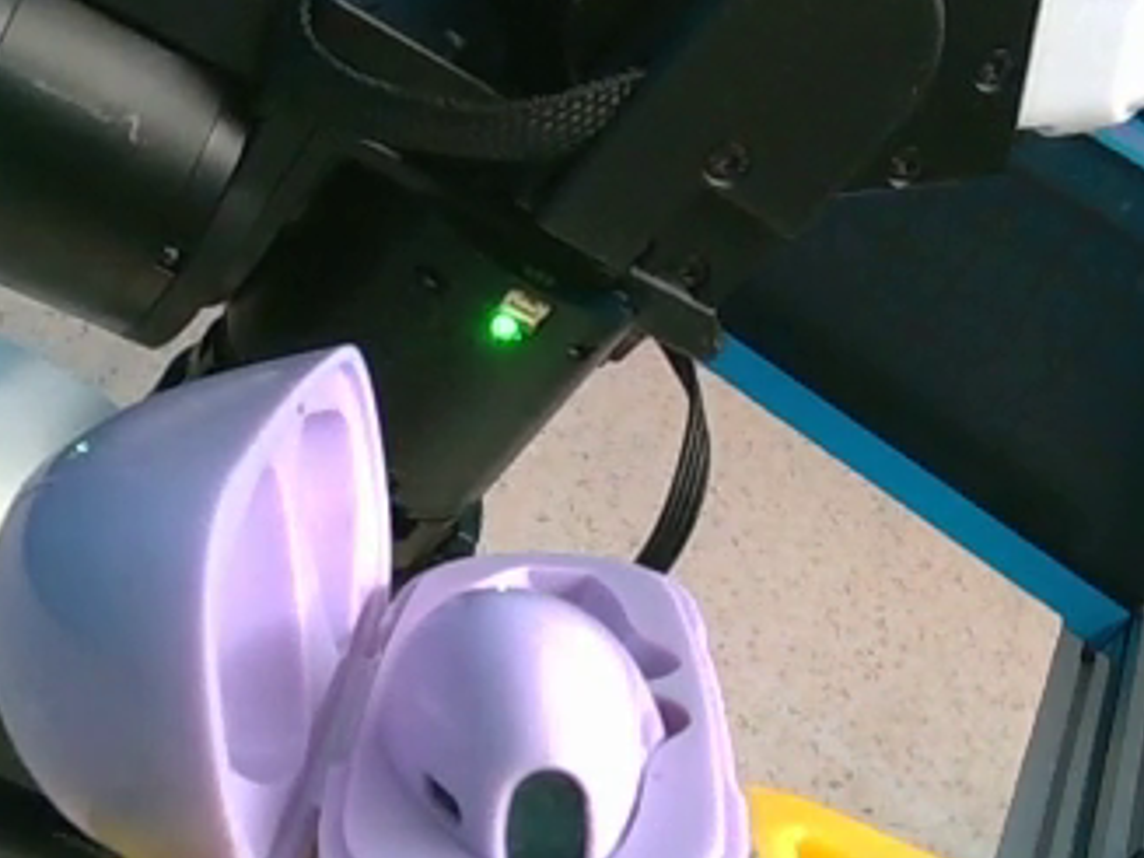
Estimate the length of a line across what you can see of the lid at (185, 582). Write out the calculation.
Actual size ≈ 2.7 cm
Endpoints: (109, 846), (247, 368)
Size in the image = √((247 − 109)² + (846 − 368)²) = 498 px
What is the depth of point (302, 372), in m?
0.081
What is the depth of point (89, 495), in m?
0.066
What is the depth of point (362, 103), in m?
0.179
